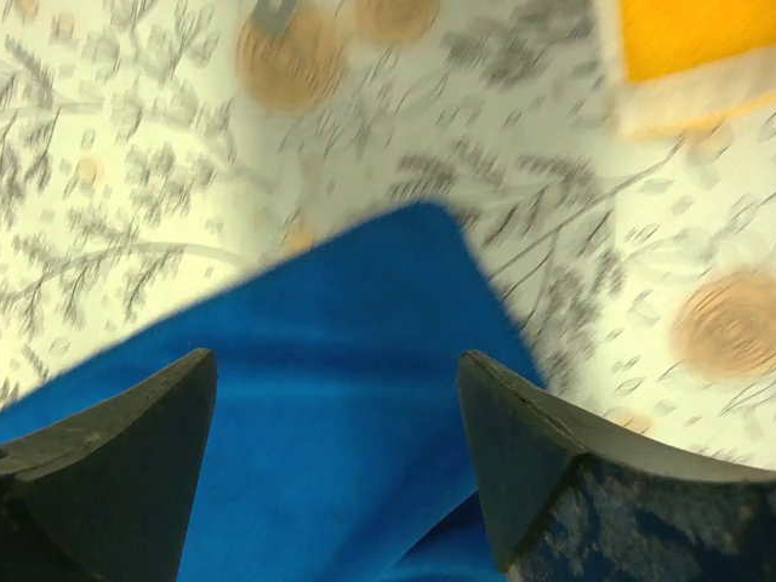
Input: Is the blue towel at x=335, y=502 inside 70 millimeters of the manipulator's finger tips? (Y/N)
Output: N
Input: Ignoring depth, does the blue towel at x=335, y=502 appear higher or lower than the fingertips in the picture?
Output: lower
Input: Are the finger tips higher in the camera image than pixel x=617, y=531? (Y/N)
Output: Y
